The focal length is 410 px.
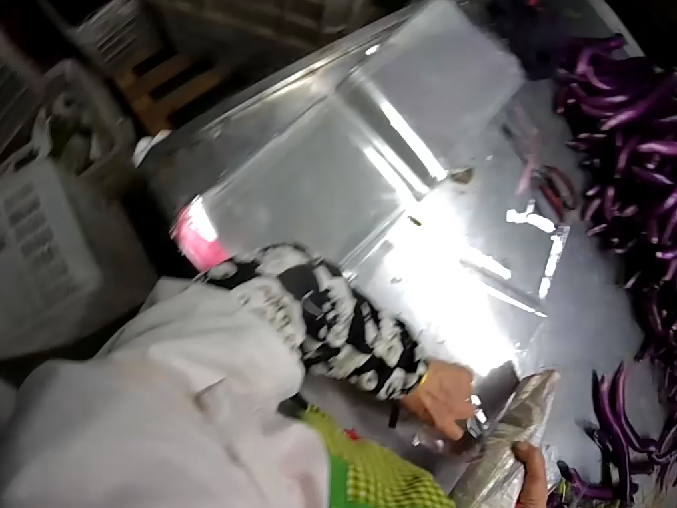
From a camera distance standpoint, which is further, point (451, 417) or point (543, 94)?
point (543, 94)

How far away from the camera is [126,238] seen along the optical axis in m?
1.20

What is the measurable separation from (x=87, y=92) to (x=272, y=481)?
4.196 ft

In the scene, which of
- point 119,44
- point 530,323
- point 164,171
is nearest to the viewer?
point 164,171

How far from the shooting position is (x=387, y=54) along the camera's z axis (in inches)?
23.27

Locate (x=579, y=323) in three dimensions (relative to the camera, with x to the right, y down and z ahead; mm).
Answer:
(426, 127, 619)

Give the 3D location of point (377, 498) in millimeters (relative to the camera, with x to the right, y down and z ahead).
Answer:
(34, 162, 239)

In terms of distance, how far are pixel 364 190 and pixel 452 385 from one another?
11.02 inches

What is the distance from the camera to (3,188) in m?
0.66

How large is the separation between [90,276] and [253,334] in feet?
2.21

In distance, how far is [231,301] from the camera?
0.805ft

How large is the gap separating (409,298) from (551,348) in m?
0.28

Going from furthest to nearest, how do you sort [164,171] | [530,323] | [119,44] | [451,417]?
[119,44] > [530,323] > [164,171] > [451,417]

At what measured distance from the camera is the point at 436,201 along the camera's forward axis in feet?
1.91

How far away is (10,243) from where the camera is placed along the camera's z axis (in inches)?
26.59

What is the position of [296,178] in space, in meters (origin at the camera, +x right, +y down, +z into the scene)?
(-0.055, -0.100, 0.537)

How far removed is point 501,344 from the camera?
0.59m

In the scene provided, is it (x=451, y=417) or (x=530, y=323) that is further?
(x=530, y=323)

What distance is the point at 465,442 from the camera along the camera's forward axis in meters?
0.56

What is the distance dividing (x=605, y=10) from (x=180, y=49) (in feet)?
4.30

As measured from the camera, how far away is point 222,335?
0.20 m

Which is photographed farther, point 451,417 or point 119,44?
point 119,44

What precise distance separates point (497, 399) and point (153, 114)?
1305 millimetres
